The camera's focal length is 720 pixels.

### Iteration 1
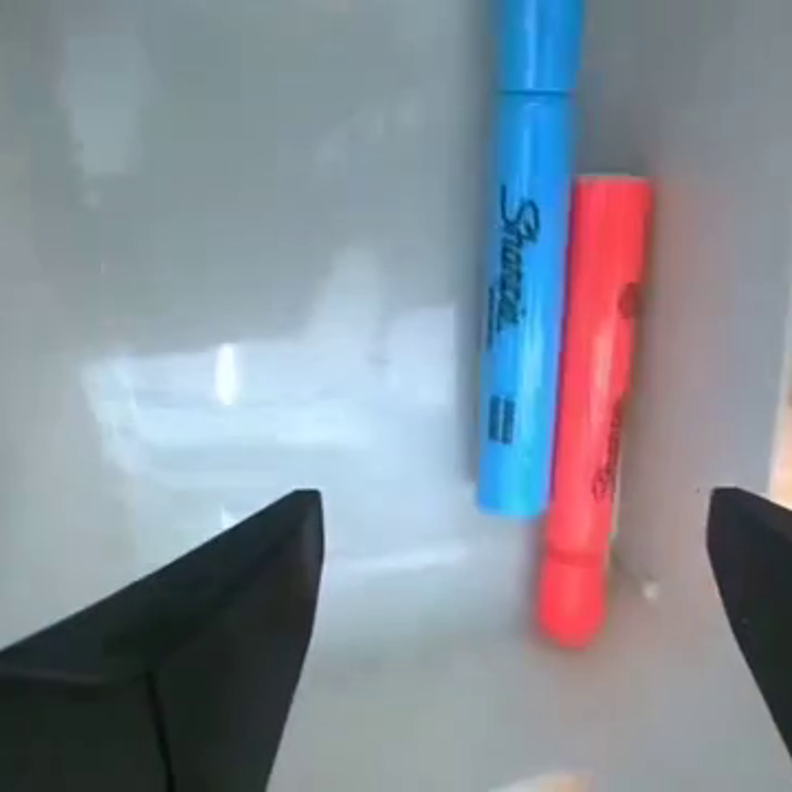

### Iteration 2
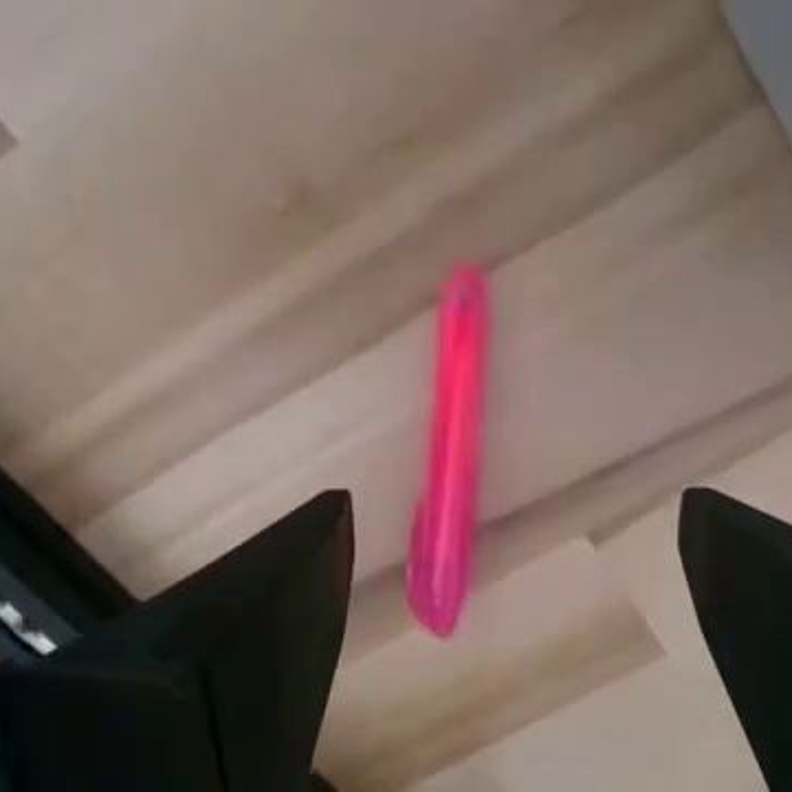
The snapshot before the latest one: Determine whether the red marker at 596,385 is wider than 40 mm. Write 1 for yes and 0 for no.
0
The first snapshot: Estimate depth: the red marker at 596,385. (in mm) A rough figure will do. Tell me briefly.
Close to 160 mm.
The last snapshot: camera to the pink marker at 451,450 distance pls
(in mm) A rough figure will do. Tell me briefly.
Estimated at 157 mm.
